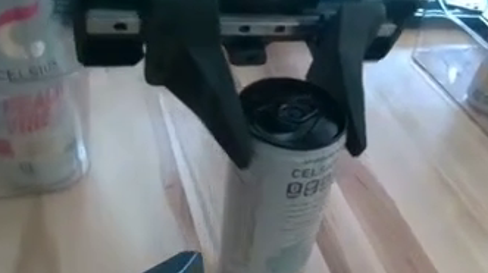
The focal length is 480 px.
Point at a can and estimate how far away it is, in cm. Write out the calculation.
Position in the image: (278, 203)
Endpoints: (227, 190), (326, 205)
Apparent size = √((326 - 227)² + (205 - 190)²) = 100 px
Physical size ≈ 5.2 cm
Distance from the camera = focal length · physical size / apparent size = 480 · 5.2 / 100 = 25.0 cm
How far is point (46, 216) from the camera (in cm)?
34.0
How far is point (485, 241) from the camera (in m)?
0.42
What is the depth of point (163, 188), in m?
0.38
